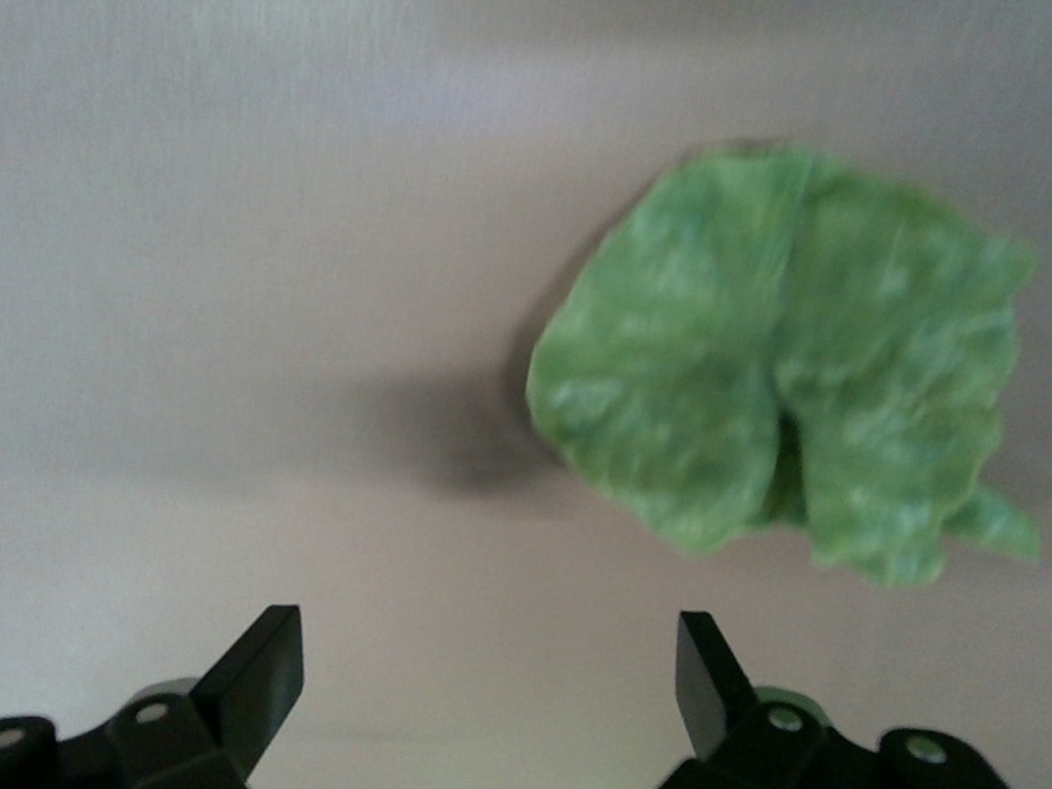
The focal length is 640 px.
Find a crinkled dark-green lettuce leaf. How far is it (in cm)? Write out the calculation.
Position in the image: (779, 346)
Endpoints: (553, 318), (997, 392)
Span in the image = sqrt((997 - 553)^2 + (392 - 318)^2) = 450 px
True span ≈ 11.2 cm
Depth = focal length * true span / span in the image = 640 * 11.2 / 450 = 15.9 cm
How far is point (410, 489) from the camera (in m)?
0.199
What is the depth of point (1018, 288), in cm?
14.7
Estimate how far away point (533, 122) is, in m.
0.135
